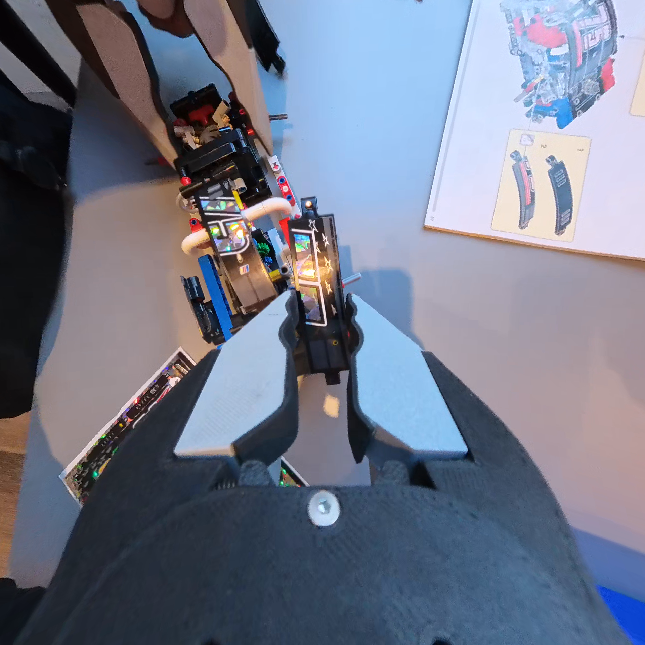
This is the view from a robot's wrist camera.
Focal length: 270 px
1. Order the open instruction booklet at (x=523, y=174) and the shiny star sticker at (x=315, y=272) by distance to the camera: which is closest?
The shiny star sticker is closer to the camera.
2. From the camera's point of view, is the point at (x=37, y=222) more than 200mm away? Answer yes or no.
yes
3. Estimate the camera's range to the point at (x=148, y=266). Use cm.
Maybe 25.0cm.
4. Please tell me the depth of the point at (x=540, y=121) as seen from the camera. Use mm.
I'd estimate 213mm.
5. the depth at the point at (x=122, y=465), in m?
Around 0.060m.
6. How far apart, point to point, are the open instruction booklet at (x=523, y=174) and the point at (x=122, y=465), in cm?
Estimated: 29.2cm.
